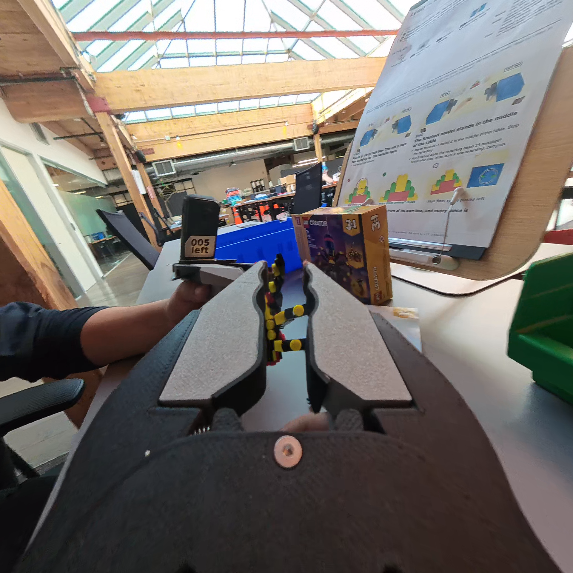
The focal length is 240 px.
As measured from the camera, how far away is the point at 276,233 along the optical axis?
0.536 m

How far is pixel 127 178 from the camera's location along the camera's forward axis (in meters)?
4.474

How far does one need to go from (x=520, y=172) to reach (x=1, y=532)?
2.426ft

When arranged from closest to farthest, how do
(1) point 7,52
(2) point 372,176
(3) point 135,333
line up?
1. (3) point 135,333
2. (2) point 372,176
3. (1) point 7,52

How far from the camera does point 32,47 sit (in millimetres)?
3174

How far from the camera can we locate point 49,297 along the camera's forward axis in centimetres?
90.0

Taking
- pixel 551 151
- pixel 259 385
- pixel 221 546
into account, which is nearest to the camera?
pixel 221 546

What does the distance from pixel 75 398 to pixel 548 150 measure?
725 millimetres

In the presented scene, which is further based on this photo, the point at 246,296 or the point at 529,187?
the point at 529,187

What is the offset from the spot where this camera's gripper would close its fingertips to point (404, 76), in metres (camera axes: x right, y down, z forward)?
(0.201, -0.341, 0.254)

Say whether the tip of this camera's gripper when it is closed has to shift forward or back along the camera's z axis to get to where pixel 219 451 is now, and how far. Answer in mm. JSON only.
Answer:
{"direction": "back", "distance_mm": 103}

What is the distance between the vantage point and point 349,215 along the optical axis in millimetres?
325

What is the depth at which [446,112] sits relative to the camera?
1.071ft

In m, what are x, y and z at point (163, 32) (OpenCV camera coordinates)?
(-2.060, -4.268, 4.043)

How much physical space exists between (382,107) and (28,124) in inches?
251.55

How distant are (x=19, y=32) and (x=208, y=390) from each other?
537.5 centimetres

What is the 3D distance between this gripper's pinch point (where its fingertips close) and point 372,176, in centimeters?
36.1

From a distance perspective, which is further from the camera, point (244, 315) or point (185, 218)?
point (185, 218)

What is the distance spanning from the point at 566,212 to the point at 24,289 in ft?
12.892

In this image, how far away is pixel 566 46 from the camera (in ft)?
0.763

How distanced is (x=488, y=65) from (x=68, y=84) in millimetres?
5918

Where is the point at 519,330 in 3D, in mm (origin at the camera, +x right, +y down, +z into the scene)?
(182, 35, 188)

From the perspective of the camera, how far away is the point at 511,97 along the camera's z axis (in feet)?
0.867

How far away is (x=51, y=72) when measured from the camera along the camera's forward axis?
11.755ft

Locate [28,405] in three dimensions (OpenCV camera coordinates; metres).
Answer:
(-0.432, 0.198, 0.402)

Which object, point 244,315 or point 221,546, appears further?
point 244,315

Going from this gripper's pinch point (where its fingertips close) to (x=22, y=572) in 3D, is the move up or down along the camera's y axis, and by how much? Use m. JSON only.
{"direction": "down", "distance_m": 0.060}
